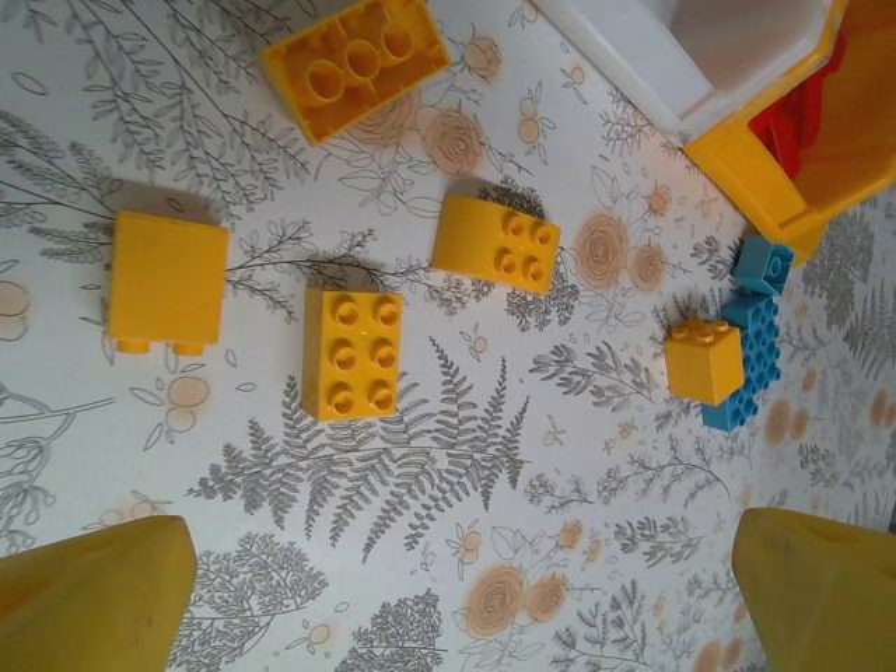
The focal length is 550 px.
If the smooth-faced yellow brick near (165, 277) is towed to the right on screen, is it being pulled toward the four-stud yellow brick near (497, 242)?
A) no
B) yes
B
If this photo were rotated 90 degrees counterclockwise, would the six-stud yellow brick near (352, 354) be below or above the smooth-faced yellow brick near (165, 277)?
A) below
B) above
B
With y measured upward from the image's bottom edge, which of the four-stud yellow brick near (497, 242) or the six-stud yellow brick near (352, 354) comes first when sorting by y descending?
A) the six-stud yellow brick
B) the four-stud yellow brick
B
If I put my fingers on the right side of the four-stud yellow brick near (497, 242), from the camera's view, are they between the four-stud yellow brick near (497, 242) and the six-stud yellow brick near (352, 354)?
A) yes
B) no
B
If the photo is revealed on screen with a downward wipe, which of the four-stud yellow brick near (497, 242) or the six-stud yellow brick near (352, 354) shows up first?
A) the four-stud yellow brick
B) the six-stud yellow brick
A
